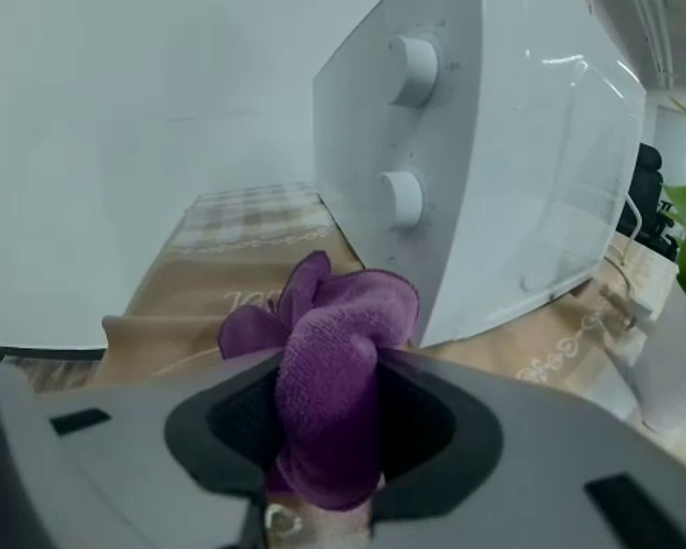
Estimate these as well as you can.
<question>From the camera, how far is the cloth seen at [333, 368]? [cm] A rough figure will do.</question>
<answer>The distance between the lens and the cloth seen at [333, 368] is 9 centimeters.</answer>
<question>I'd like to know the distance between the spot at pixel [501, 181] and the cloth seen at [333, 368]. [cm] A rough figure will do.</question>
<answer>The distance of the spot at pixel [501, 181] from the cloth seen at [333, 368] is about 11 centimeters.</answer>
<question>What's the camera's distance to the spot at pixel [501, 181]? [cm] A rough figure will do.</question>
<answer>From where the picture was taken, the spot at pixel [501, 181] is about 9 centimeters away.</answer>
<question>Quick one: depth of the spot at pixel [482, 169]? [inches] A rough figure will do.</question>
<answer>From where the picture was taken, the spot at pixel [482, 169] is about 3 inches away.</answer>
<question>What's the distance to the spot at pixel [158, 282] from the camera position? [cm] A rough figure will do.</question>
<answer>Measured from the camera, the spot at pixel [158, 282] is 23 centimeters away.</answer>
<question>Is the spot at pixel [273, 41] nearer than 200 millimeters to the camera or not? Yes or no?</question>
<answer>no</answer>
